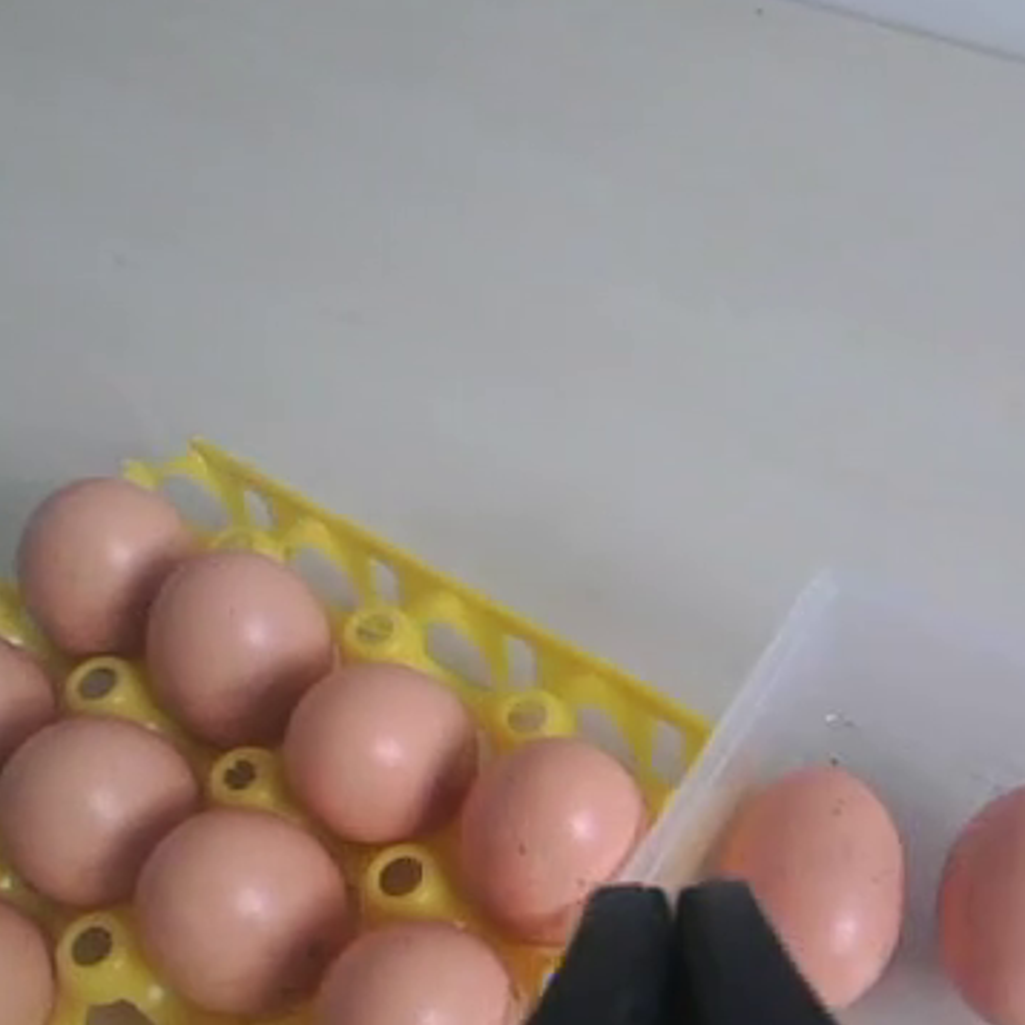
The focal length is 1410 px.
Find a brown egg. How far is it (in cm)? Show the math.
Pixel: (813, 839)
Edges: (761, 791), (892, 951)
Apparent size = sqrt((892 - 761)^2 + (951 - 791)^2) = 207 px
Real size ≈ 4.6 cm
Distance from the camera = focal length * real size / apparent size = 1410 * 4.6 / 207 = 31.3 cm
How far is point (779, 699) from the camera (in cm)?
34.0
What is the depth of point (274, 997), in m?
0.303
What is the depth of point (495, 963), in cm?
29.3
